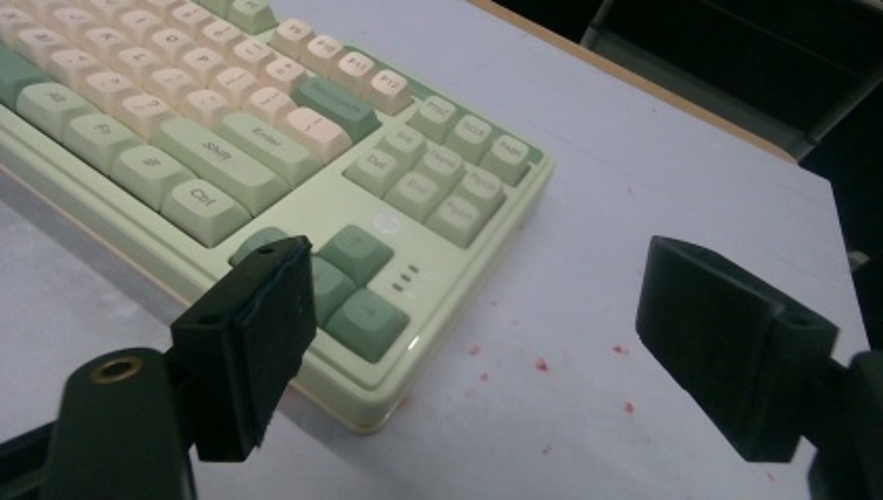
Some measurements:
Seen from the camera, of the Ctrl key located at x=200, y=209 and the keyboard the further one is the keyboard.
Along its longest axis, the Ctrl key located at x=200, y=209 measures 2 centimetres.
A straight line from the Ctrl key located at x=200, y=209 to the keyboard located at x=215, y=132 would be 4 centimetres long.
